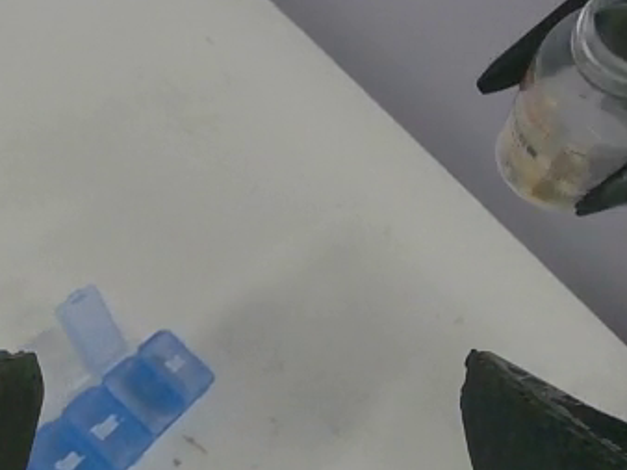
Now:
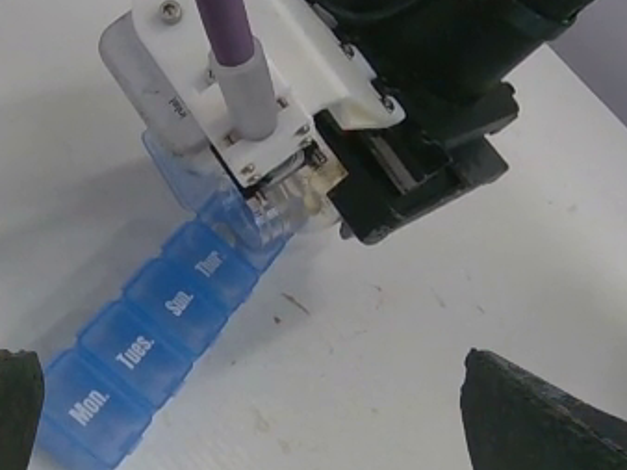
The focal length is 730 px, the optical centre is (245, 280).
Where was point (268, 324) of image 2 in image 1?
[168, 467]
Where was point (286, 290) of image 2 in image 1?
[187, 432]
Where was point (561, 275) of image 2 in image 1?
[448, 387]
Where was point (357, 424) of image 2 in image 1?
out of view
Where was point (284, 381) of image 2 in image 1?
out of view
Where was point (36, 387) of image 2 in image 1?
on the gripper
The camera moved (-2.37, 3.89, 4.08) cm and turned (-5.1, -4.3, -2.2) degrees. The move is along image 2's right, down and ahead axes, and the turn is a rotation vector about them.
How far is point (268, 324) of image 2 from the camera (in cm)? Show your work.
Match in image 1: (168, 467)
Lens distortion: small
With the camera's turn undone = (168, 467) rotated by (5.1, 4.3, 2.2) degrees = (218, 396)
Parallax in y = 396 - 324 = 72 px
Pixels from centre = 396 - 280 = 116 px
Depth = (focal length * move down - pixels from centre * move ahead) / parallax = (730 * 3.89 - 116 * 4.08) / 72 = (2839.7 - 473.28) / 72 = 2366.42 / 72 = 32.9 cm
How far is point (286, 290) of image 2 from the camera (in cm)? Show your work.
Match in image 1: (187, 432)
Lens distortion: small
With the camera's turn undone = (187, 432) rotated by (5.1, 4.3, 2.2) degrees = (238, 364)
Parallax in y = 364 - 290 = 74 px
Pixels from centre = 364 - 280 = 84 px
Depth = (focal length * move down - pixels from centre * move ahead) / parallax = (730 * 3.89 - 84 * 4.08) / 74 = (2839.7 - 342.72) / 74 = 2496.98 / 74 = 33.7 cm
